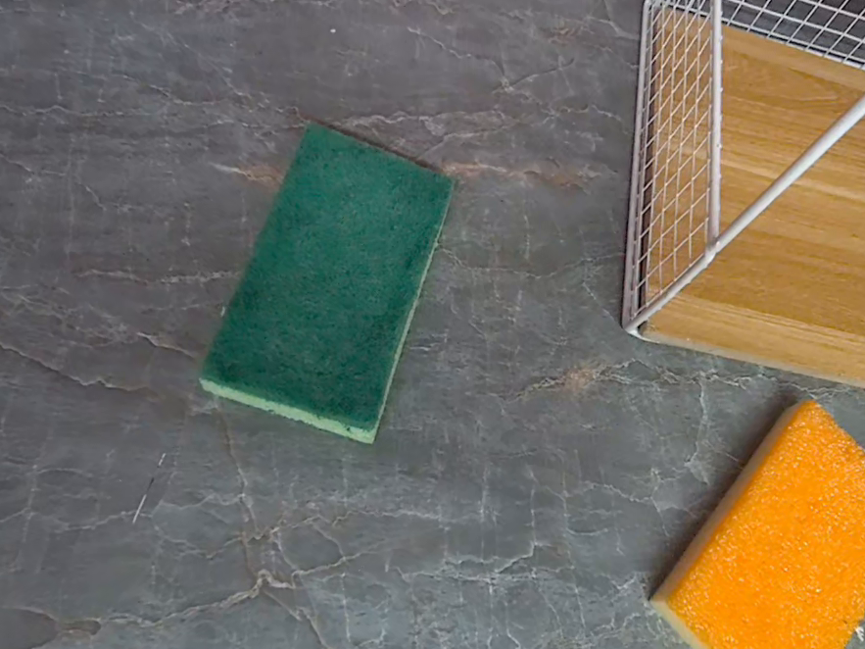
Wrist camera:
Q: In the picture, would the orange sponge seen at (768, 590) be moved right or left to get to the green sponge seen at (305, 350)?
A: Left.
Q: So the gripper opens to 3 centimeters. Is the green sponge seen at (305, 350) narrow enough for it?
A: No.
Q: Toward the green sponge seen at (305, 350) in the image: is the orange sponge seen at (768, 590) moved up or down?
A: Up.
